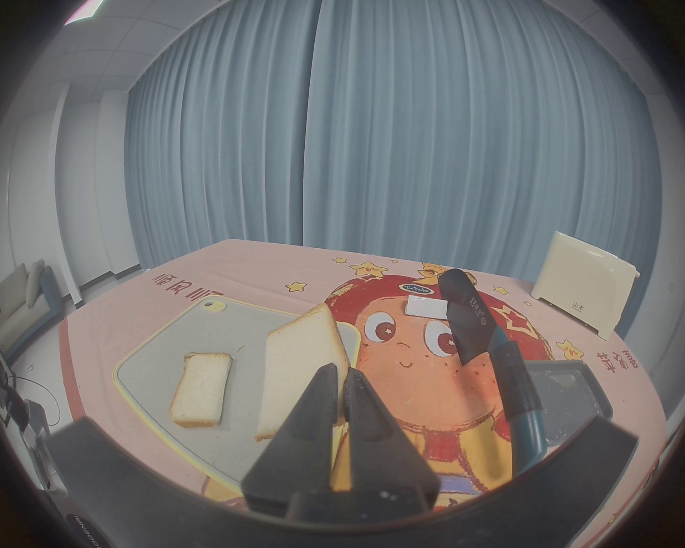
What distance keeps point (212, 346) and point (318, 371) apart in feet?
0.56

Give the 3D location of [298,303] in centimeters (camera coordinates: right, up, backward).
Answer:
(-6.6, -4.4, -27.3)

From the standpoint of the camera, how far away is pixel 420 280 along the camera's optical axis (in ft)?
1.19

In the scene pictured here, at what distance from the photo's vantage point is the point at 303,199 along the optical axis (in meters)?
0.98

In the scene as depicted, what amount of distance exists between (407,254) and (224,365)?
0.93 metres

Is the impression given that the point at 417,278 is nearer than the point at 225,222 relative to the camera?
Yes

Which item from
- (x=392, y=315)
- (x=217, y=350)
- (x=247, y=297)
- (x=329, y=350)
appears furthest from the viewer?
(x=247, y=297)

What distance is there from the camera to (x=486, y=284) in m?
0.35

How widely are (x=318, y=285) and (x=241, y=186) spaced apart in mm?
1094

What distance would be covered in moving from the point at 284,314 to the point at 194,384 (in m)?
0.14

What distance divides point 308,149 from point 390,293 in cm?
87.3

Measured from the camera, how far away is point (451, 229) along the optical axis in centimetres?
81.6

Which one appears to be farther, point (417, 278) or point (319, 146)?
point (319, 146)

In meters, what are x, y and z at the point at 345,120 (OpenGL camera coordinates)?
(0.015, 0.745, -0.737)

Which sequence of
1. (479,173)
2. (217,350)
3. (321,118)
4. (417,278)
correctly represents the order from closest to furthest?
1. (217,350)
2. (417,278)
3. (479,173)
4. (321,118)

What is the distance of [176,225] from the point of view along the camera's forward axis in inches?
52.96

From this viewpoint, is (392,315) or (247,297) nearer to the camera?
(392,315)

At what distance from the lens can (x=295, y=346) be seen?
11.2cm

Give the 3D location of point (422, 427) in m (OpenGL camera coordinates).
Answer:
(0.065, -0.124, -0.116)

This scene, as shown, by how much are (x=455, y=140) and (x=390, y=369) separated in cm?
98.1

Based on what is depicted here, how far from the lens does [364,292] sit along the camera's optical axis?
1.027 ft

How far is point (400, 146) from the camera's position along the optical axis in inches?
29.22

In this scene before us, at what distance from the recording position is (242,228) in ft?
3.80
